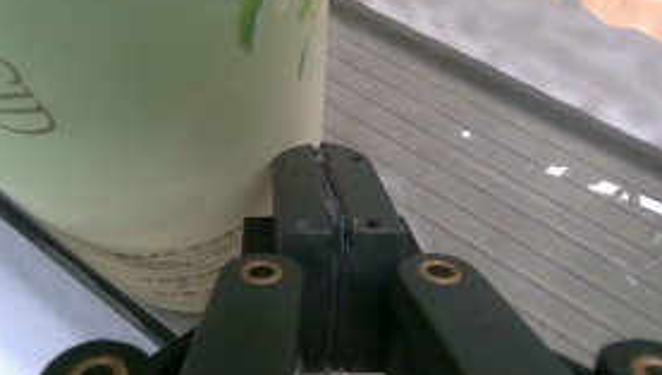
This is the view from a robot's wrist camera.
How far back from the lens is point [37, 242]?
around 0.173 m

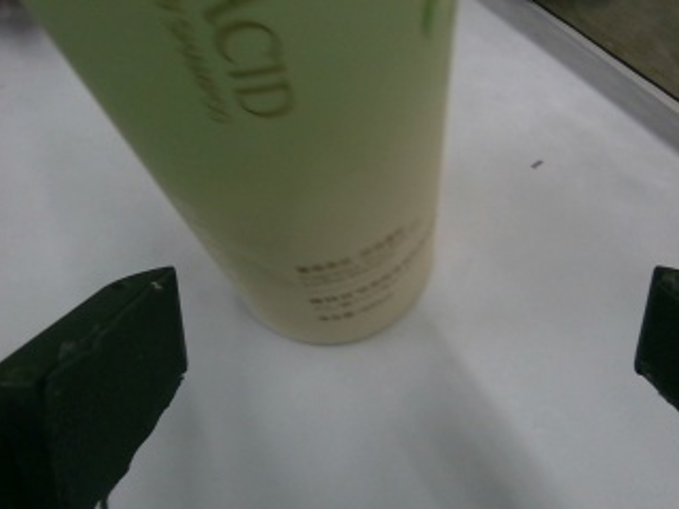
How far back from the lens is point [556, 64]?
around 0.225 m

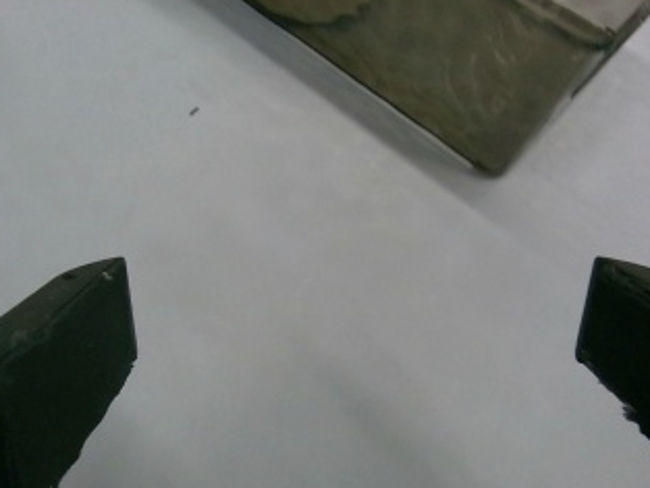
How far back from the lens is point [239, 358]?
around 0.167 m

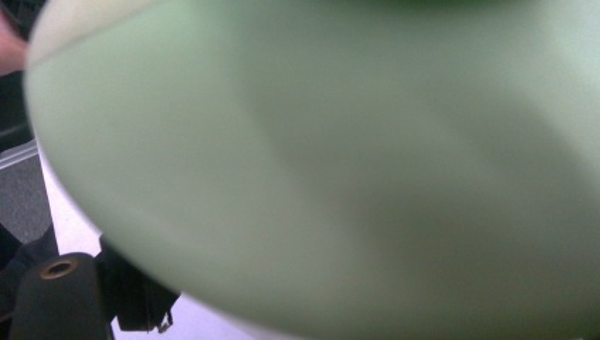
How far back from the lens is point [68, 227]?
around 0.221 m

